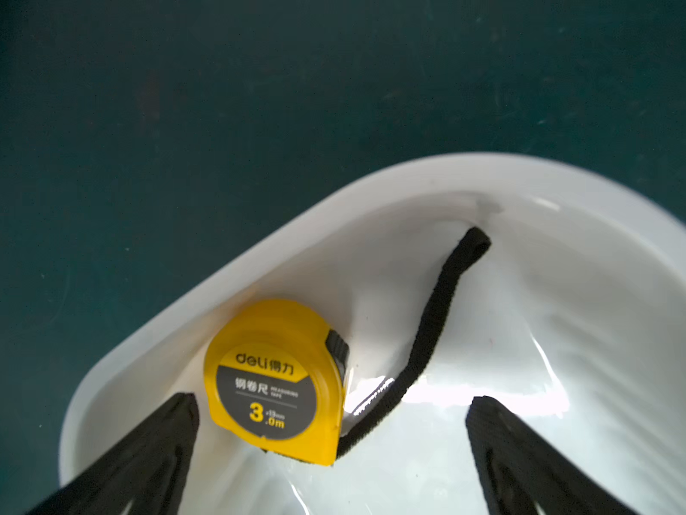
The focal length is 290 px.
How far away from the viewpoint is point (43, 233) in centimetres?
15.0

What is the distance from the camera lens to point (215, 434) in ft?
0.437

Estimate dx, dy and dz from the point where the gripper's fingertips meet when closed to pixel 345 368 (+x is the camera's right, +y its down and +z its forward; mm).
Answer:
(4, -7, 20)

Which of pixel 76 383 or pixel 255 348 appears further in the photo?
pixel 76 383

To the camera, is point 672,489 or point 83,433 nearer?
point 83,433

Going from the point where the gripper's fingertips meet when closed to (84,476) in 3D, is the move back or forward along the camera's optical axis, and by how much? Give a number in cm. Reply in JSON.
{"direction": "back", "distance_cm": 3.4}

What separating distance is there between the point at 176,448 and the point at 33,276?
0.153m

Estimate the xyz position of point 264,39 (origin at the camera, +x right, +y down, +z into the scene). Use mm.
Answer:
(-31, -80, 110)

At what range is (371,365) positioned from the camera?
12.6 cm

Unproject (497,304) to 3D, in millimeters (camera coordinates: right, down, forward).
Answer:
(58, 16, 112)

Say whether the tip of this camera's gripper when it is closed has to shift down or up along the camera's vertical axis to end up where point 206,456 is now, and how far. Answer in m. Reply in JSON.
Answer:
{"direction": "down", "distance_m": 0.034}

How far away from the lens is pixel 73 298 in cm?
15.4

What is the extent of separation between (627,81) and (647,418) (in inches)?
4.32

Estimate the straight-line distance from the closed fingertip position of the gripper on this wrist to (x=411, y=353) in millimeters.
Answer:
41

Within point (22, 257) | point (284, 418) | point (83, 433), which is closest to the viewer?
point (83, 433)

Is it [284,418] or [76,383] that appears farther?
[76,383]

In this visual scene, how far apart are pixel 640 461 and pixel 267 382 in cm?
14.0

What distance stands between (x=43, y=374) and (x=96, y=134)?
0.462 feet

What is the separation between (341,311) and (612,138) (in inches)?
4.31

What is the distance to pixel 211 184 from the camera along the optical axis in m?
0.126

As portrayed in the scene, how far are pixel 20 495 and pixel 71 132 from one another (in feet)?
0.774

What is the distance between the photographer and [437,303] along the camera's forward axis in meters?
0.114

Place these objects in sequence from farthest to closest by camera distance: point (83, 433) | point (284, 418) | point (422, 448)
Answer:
point (422, 448)
point (284, 418)
point (83, 433)

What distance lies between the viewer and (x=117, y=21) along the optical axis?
0.396ft

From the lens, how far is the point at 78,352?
16.0cm

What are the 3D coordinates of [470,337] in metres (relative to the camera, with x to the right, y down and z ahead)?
(0.050, 0.029, 0.116)

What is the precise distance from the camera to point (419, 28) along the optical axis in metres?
0.100
